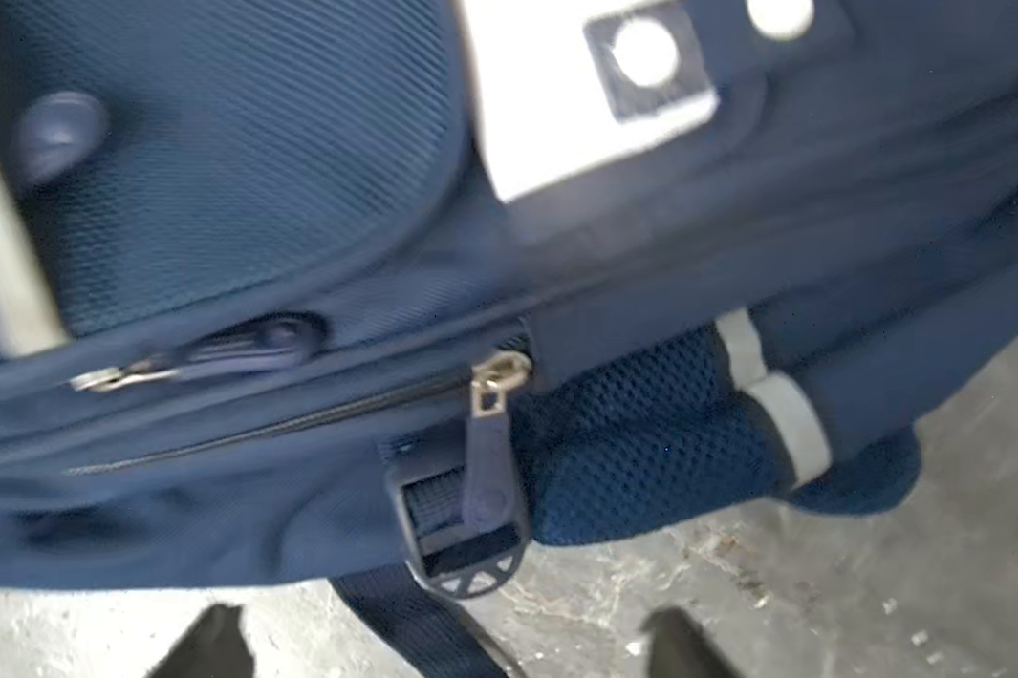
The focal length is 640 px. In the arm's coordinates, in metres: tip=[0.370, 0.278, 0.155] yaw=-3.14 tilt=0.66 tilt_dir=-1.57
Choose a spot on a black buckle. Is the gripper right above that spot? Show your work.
Black buckle: at (469, 547)
Going straight down, the gripper lands at: (464, 544)
Error right in the picture ≈ 0.002 m
Error up in the picture ≈ -0.002 m
Picture right, in the arm's axes = (cos(yaw), sin(yaw)) = (cos(-3.14), sin(-3.14)) = (-1.000, -0.002)
Picture up, in the arm's axes = (-sin(yaw), cos(yaw)) = (0.002, -1.000)
Move = error right * picture right + error up * picture up = 0.002 * (-1.000, -0.002) + (-0.002) * (0.002, -1.000) = (-0.002, 0.002) m
Target = tip + move = (0.370, 0.278) + (-0.002, 0.002) = (0.368, 0.280) m
Distance to move = sqrt((-0.002)^2 + 0.002^2) = 0.003 m
Lined up (within 0.02 m)? 0.003 < 0.02, so yes
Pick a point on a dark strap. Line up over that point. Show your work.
Dark strap: at (465, 676)
Going straight down, the gripper lands at: (464, 544)
Error right in the picture ≈ 0.001 m
Error up in the picture ≈ -0.055 m
Picture right, in the arm's axes = (cos(yaw), sin(yaw)) = (cos(-3.14), sin(-3.14)) = (-1.000, -0.002)
Picture up, in the arm's axes = (-sin(yaw), cos(yaw)) = (0.002, -1.000)
Move = error right * picture right + error up * picture up = 0.001 * (-1.000, -0.002) + (-0.055) * (0.002, -1.000) = (-0.001, 0.055) m
Target = tip + move = (0.370, 0.278) + (-0.001, 0.055) = (0.369, 0.333) m
Distance to move = sqrt((-0.001)^2 + 0.055^2) = 0.055 m
Lined up before the move (within 0.02 m)? 0.055 >= 0.02, so no
